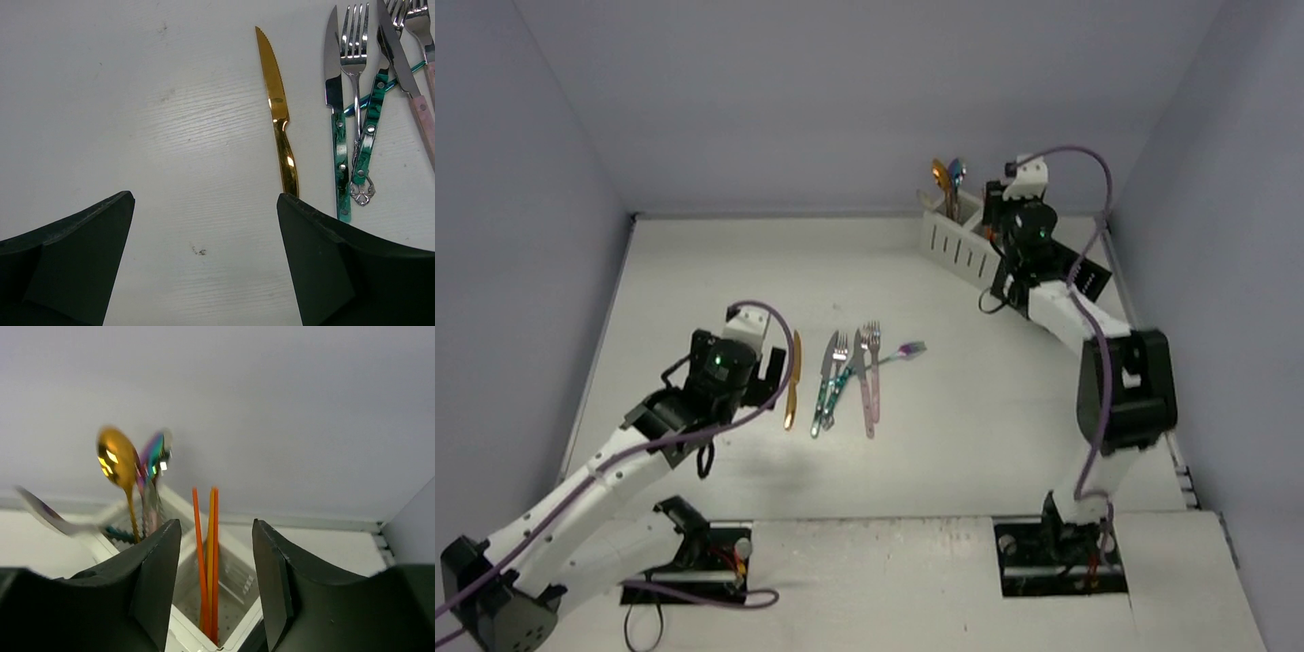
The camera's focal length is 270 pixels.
gripper advance to level with the iridescent spoon at pixel [155, 455]: 13.7cm.
viewer distance to the gold spoon at pixel [115, 462]: 27.6cm.
fingers to the white container at pixel [237, 597] forward along the tool axis: 2.5cm.
